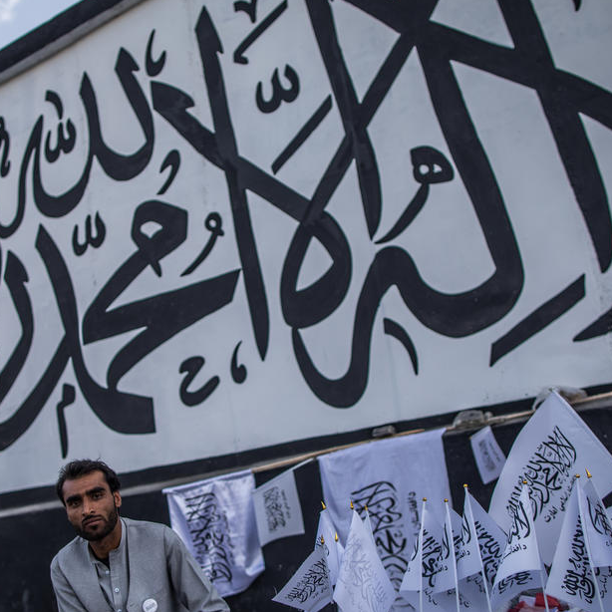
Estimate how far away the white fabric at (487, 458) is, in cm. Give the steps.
Endpoints: (479, 430), (497, 479)
Actual span ≈ 25.7 cm
Span in the image = √((497 - 479)² + (479 - 430)²) = 52 px
Focal length ≈ 730 px
Distance from the camera = focal length · actual span / span in the image = 730 · 25.7 / 52 = 360.8 cm
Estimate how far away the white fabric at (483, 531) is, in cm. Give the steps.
Endpoints: (464, 492), (494, 581)
Actual span ≈ 33.6 cm
Span in the image = √((494 - 464)² + (581 - 492)²) = 94 px
Distance from the camera = focal length · actual span / span in the image = 730 · 33.6 / 94 = 260.9 cm
